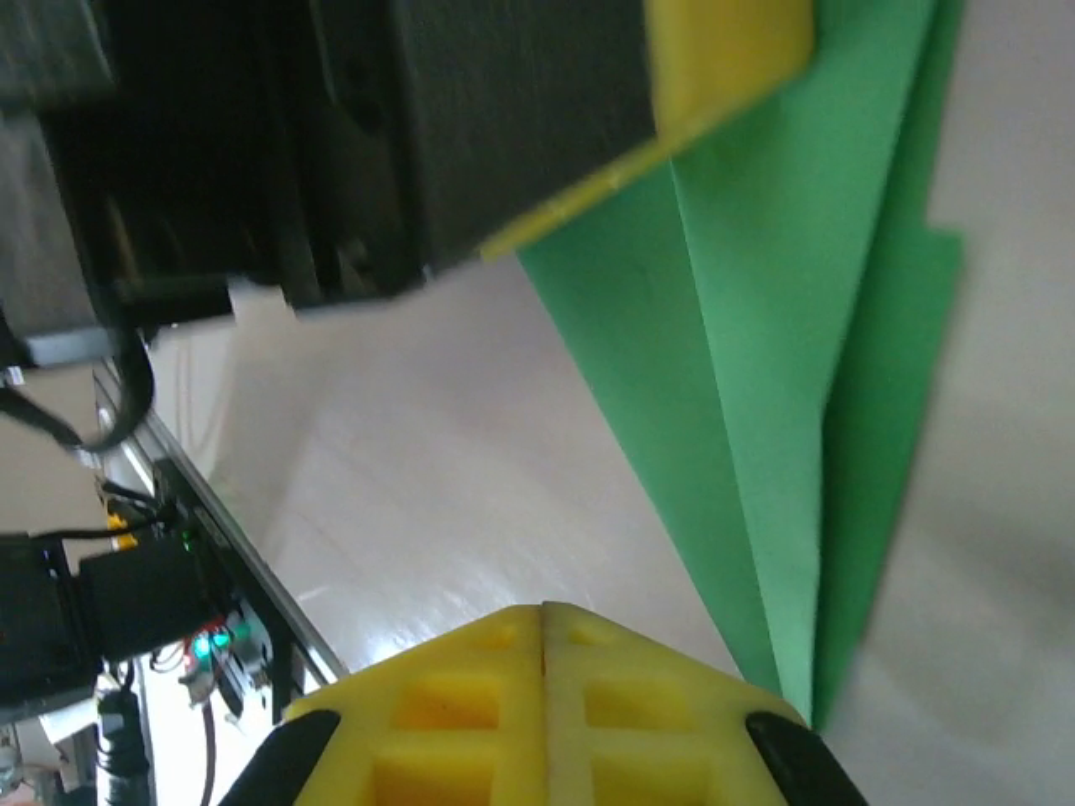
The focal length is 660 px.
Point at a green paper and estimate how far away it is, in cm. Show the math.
Position in the image: (875, 412)
Opposite edges: (844, 351), (931, 373)
Apparent size = √((931 − 844)² + (373 − 351)²) = 90 px
Actual size ≈ 1.3 cm
Distance from the camera = focal length × actual size ÷ apparent size = 660 × 1.3 ÷ 90 = 9.5 cm
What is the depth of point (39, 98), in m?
0.06
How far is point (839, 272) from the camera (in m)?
0.10
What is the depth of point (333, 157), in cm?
8.9
